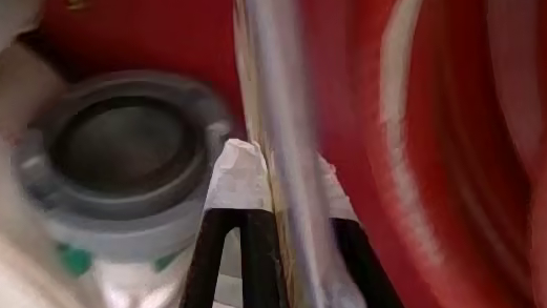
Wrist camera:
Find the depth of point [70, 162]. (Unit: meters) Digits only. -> 0.308
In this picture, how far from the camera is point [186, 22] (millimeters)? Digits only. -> 331
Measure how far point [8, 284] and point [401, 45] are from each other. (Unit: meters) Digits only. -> 0.264
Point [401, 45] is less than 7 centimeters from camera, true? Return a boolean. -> False
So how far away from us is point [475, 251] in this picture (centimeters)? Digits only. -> 19.3
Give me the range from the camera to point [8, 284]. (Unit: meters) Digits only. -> 0.337
